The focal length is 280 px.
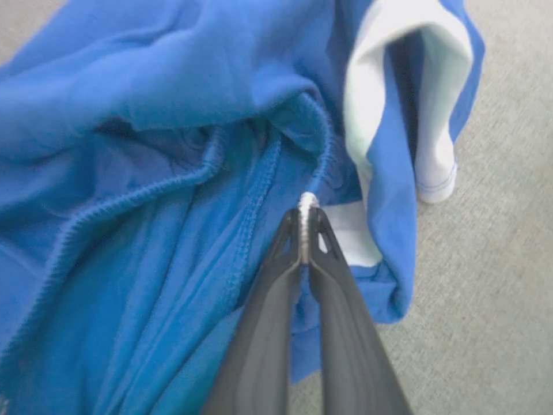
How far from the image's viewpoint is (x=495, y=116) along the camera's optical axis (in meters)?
0.167

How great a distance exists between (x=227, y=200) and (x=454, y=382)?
0.439ft

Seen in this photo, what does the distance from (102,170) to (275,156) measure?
0.085 m

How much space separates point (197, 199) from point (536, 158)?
205 millimetres

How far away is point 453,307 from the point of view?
131 mm

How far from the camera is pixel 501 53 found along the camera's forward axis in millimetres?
185

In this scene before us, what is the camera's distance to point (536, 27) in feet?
0.655

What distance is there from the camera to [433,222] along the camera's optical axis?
14.2 centimetres

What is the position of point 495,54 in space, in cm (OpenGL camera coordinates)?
(15.8, 11.1, -18.4)

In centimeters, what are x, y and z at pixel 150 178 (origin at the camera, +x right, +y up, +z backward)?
(-6.2, 1.5, -14.2)

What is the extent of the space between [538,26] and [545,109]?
90 millimetres

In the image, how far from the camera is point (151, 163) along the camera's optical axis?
14.4 centimetres

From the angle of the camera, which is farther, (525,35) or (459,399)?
(525,35)

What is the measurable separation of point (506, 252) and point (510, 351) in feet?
0.162

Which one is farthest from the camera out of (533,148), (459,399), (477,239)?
(533,148)

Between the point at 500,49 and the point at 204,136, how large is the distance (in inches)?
8.72

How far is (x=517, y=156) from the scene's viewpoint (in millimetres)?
160

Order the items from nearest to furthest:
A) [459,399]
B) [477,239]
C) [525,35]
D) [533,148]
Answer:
1. [459,399]
2. [477,239]
3. [533,148]
4. [525,35]

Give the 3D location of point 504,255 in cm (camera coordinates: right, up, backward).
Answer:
(12.2, -2.6, -14.1)

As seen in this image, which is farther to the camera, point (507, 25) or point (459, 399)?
point (507, 25)

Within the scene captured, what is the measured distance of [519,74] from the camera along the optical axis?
0.593 feet

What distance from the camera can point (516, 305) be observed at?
0.442 ft
